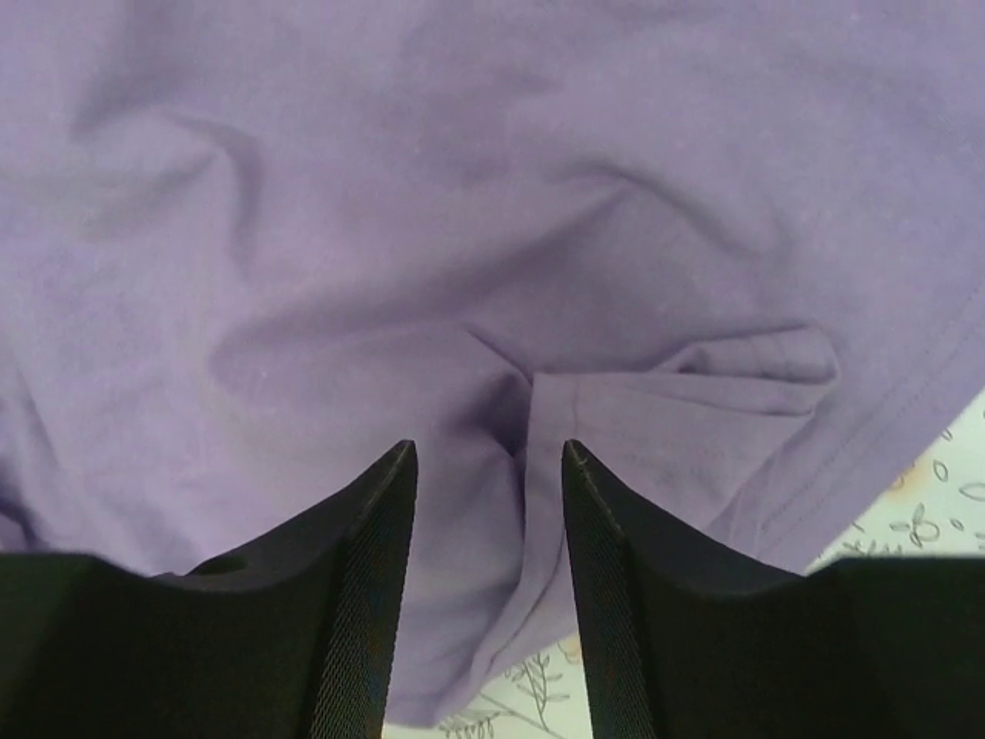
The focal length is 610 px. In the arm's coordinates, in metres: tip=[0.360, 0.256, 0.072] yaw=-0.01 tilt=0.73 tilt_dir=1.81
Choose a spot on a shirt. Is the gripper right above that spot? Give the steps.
Shirt: at (533, 401)
Spot straight below the gripper: (520, 412)
Gap right in the picture ≈ 0.005 m
Gap up in the picture ≈ 0.004 m
Picture right, in the arm's axes = (cos(yaw), sin(yaw)) = (cos(-0.01), sin(-0.01)) = (1.000, -0.010)
Picture up, in the arm's axes = (-sin(yaw), cos(yaw)) = (0.010, 1.000)
Move = gap right × picture right + gap up × picture up = 0.005 × (1.000, -0.010) + 0.004 × (0.010, 1.000) = (0.005, 0.004) m
New position = tip + move = (0.360, 0.256) + (0.005, 0.004) = (0.365, 0.260) m
Distance to move = √(0.005² + 0.004²) = 0.006 m
Lined up (within 0.02 m)? 0.006 < 0.02, so yes
